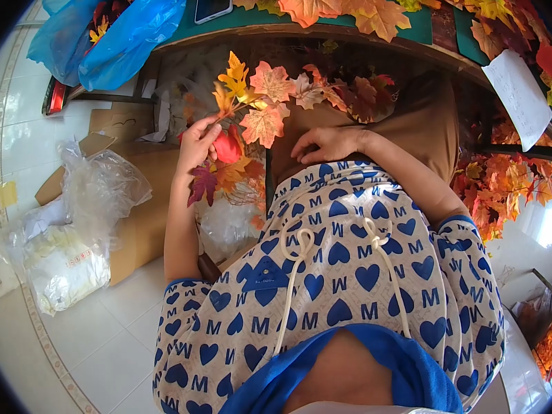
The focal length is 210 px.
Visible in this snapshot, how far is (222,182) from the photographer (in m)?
0.463

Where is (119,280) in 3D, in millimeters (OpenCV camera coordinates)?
(-851, 389, 868)

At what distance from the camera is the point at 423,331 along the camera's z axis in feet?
0.424

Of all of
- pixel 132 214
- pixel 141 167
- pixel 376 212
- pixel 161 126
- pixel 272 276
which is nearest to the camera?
pixel 272 276

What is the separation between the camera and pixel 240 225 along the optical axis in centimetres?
110.8

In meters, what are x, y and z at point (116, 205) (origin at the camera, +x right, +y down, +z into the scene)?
(-0.616, -0.009, 0.654)

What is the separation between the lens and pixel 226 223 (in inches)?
42.50

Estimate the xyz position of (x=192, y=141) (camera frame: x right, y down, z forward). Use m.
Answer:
(-0.158, -0.123, 0.367)

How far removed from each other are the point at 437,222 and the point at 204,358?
36.9 centimetres

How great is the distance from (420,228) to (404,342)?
14.3 centimetres

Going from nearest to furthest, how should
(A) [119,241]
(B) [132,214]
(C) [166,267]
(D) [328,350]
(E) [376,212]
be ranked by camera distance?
(D) [328,350] < (E) [376,212] < (C) [166,267] < (A) [119,241] < (B) [132,214]

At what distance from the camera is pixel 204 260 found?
0.400 metres

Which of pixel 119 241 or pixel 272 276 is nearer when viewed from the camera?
pixel 272 276

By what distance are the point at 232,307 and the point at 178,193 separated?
243 millimetres

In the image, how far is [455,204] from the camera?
0.835ft

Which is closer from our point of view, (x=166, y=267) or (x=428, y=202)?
(x=428, y=202)

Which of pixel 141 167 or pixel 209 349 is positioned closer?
pixel 209 349

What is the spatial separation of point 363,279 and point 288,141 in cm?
34.7

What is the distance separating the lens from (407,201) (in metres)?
0.263

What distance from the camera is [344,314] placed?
18.1 centimetres

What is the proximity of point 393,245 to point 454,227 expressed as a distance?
0.122m

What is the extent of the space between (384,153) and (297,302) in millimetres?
256

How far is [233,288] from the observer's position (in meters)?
0.245
